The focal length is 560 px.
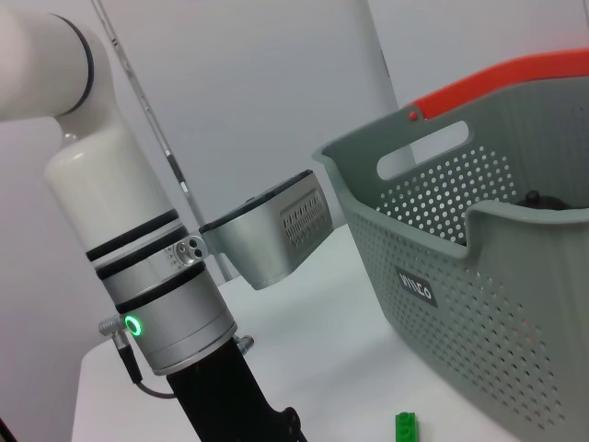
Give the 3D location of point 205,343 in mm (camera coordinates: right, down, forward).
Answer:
(-59, 75, 347)

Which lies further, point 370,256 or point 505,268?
point 370,256

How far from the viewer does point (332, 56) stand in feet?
2.613

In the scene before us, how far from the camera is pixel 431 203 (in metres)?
0.601

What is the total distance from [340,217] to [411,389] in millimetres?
422

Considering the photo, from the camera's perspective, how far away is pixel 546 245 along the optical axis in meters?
0.261

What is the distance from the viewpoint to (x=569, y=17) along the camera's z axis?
52.8 cm

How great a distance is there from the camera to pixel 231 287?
0.813 meters

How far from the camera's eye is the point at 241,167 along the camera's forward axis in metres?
0.809

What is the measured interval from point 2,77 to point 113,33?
0.458m

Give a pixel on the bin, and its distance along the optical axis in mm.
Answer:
[479,267], 321 mm

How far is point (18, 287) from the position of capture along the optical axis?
785 millimetres

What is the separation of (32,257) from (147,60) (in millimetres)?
313

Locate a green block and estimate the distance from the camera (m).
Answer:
[405, 428], 0.430 m

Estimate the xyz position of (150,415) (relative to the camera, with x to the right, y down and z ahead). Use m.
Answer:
(-0.158, 0.203, 0.594)

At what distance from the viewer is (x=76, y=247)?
2.577 ft

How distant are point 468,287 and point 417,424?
0.153 m

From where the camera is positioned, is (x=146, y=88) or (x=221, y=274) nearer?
(x=146, y=88)
